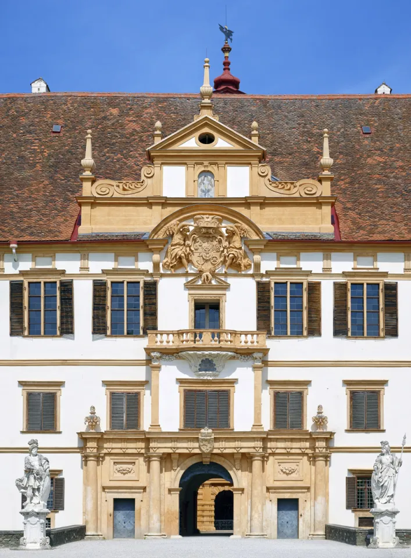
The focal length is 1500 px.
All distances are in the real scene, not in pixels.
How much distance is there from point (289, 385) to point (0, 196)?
49.0 feet

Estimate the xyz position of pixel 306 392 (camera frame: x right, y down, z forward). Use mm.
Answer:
(4075, 4605, 60969)

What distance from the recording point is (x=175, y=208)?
203 feet

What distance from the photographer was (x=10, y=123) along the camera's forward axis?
225ft

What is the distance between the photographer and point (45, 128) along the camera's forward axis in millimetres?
68188

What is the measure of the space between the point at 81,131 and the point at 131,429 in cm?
1500

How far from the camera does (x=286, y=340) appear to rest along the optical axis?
61.2 metres

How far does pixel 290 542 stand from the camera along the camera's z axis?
2253 inches

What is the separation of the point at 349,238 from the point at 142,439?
11841 millimetres

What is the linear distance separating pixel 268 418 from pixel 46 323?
979 cm

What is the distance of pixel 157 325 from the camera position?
61000mm

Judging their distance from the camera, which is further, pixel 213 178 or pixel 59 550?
pixel 213 178

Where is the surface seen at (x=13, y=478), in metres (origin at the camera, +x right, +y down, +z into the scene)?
(-7.66, 7.97, 60.09)

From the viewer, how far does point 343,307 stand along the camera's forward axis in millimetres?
61062

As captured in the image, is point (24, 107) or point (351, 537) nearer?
point (351, 537)

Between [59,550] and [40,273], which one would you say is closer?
[59,550]

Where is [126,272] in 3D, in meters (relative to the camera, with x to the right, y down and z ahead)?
(-3.21, -0.25, 61.19)

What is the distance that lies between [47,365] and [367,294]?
13331 millimetres

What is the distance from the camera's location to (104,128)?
68.1 m

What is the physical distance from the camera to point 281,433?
60.3 meters

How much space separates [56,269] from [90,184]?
3854mm
